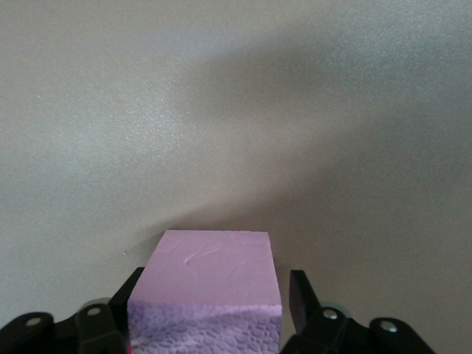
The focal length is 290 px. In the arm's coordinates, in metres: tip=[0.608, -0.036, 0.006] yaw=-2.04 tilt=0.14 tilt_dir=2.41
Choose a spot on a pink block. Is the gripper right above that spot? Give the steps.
Pink block: pixel (209, 269)
Where the gripper would land: (222, 276)
Error right in the picture ≈ -0.001 m
Error up in the picture ≈ 0.029 m
Picture right, in the arm's axes = (cos(yaw), sin(yaw)) = (cos(-2.04), sin(-2.04)) = (-0.452, -0.892)
Picture up, in the arm's axes = (-sin(yaw), cos(yaw)) = (0.892, -0.452)
Move = error right × picture right + error up × picture up = -0.001 × (-0.452, -0.892) + 0.029 × (0.892, -0.452) = (0.026, -0.012) m
Goal = tip + move = (0.608, -0.036) + (0.026, -0.012) = (0.634, -0.048) m
Length of the move = √(0.026² + (-0.012)²) = 0.029 m
Lined up (within 0.02 m)? 0.029 ≥ 0.02, so no
